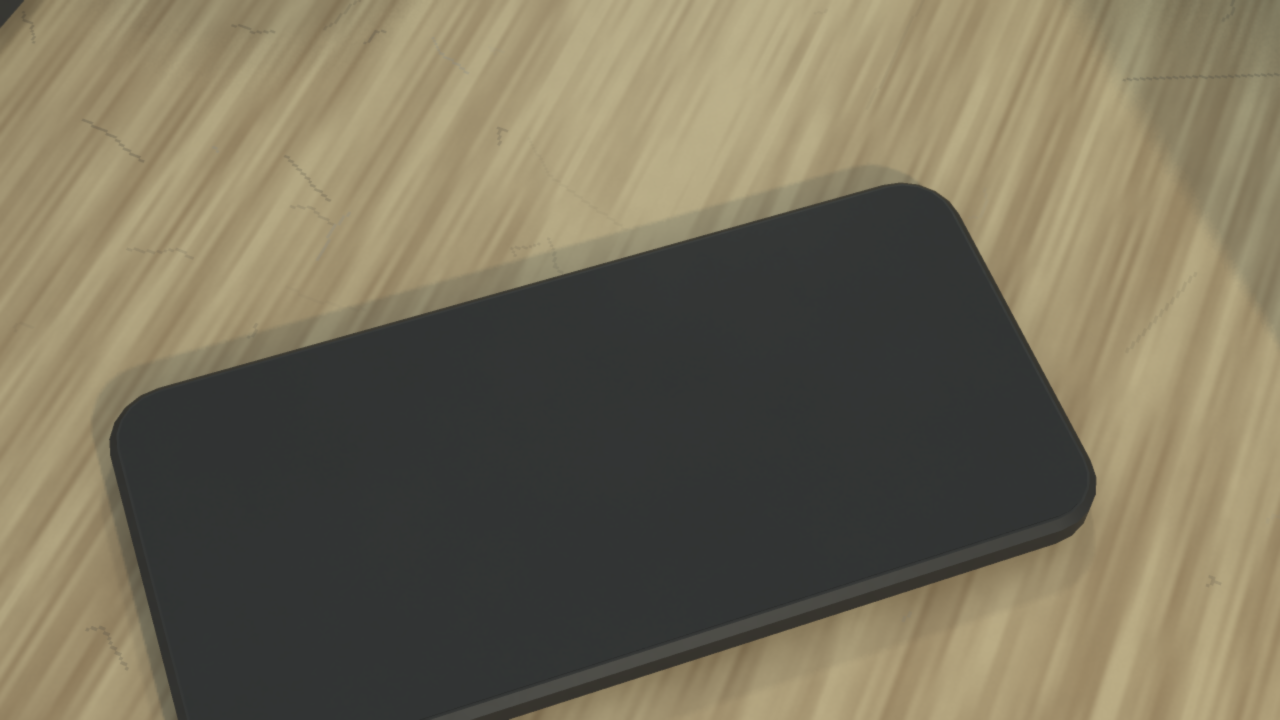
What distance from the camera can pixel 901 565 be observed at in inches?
14.02

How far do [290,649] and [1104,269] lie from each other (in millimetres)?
168

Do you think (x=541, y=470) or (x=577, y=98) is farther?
(x=577, y=98)

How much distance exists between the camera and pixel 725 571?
0.35 m

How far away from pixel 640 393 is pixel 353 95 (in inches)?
3.66

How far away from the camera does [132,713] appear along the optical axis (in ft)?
1.14

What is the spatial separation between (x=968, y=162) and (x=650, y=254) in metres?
0.07

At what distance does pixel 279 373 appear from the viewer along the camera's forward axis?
37.4cm

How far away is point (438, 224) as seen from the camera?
402 millimetres

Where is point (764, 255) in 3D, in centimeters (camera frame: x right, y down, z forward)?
(2.3, -1.9, 38.9)

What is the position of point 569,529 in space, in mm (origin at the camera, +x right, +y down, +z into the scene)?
(-12, 29, 358)

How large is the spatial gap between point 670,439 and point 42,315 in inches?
4.69

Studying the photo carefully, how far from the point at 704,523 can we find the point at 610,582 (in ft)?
0.06

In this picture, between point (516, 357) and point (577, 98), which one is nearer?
point (516, 357)

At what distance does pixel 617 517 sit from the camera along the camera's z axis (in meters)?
0.36

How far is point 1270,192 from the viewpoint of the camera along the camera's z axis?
1.345 ft

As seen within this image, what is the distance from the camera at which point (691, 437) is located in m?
0.37

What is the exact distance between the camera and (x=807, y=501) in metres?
0.36

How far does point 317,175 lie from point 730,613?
123mm

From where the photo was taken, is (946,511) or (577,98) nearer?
(946,511)

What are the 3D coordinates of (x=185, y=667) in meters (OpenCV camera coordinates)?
(-0.074, 0.050, 0.344)
